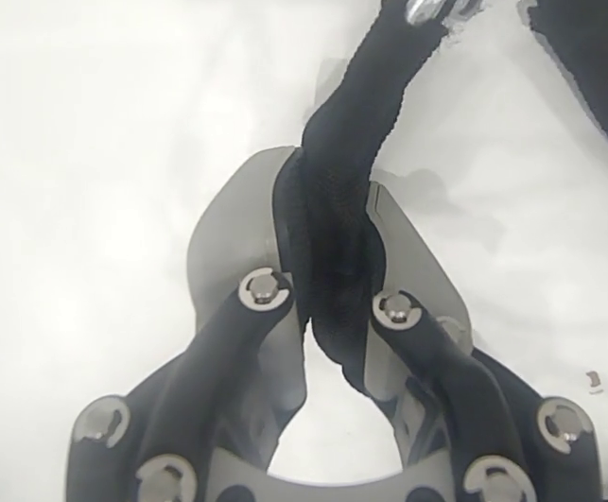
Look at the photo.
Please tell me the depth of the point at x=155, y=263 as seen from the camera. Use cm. 17.0 centimetres
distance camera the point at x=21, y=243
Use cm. 18.4 centimetres
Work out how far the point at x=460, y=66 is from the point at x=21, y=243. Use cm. 17.5 centimetres
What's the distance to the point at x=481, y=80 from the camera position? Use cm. 10.2 centimetres
